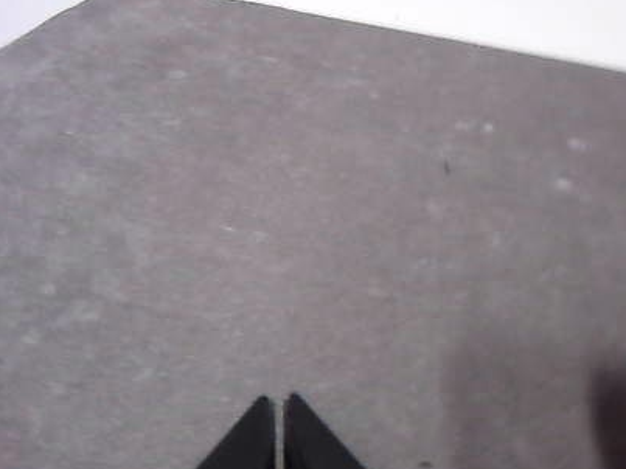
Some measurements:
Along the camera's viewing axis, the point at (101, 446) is 10.0 inches out.
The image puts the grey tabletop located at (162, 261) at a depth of 13.8 inches.
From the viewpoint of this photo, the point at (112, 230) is 14.4 inches away.
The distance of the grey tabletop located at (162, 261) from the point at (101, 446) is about 4.5 inches.
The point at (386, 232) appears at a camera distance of 15.9 inches.
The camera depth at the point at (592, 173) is 20.0 inches.
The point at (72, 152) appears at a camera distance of 16.7 inches.
